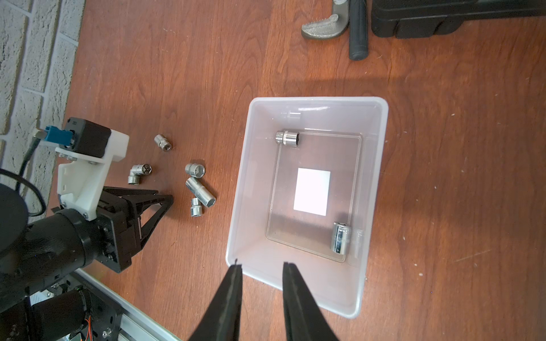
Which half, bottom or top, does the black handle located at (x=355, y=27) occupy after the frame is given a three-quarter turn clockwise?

Top

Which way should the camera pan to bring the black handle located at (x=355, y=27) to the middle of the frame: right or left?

Right

